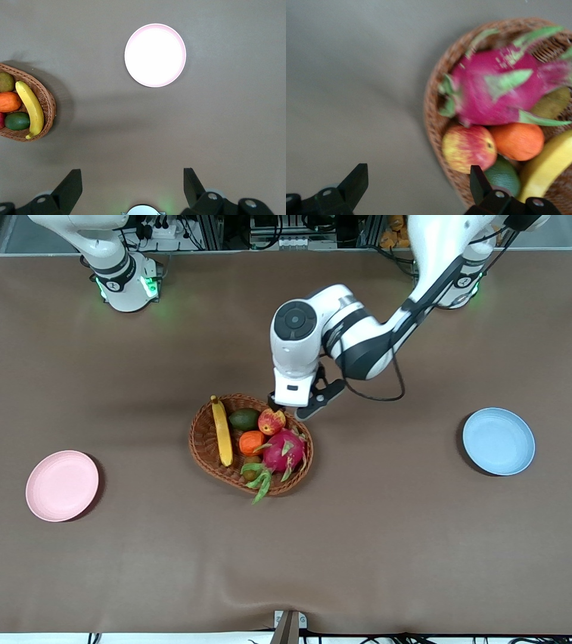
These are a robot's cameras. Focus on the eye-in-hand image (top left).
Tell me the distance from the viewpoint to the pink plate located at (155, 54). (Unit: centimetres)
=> roughly 56.5 cm
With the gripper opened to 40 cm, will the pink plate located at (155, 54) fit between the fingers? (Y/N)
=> Y
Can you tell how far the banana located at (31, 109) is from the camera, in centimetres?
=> roughly 58.5 cm
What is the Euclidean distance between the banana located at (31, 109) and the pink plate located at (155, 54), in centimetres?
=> roughly 45.8 cm
